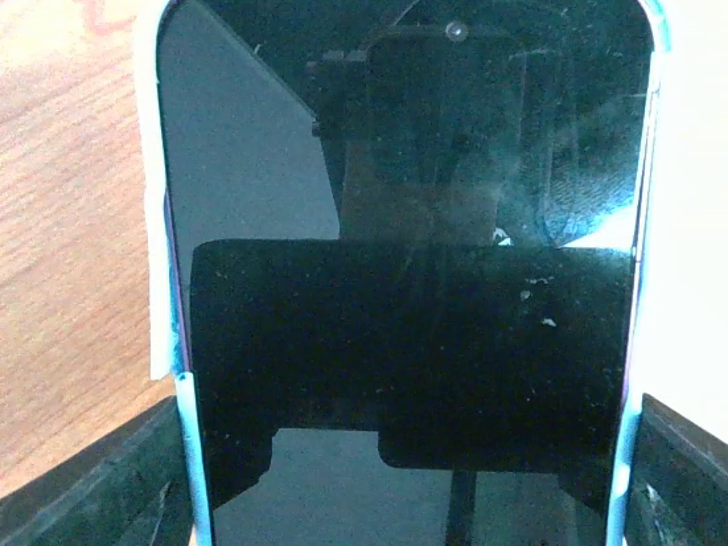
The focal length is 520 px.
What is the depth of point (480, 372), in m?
0.081
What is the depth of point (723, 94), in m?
0.229
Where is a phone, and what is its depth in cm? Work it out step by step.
Location: (406, 156)
Edge pixels: (169, 262), (638, 262)
Size in the image = 638 - 169 = 469 px
Physical size ~ 7.0 cm
Distance = focal length * physical size / size in the image = 520 * 7.0 / 469 = 7.8 cm
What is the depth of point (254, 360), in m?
0.082
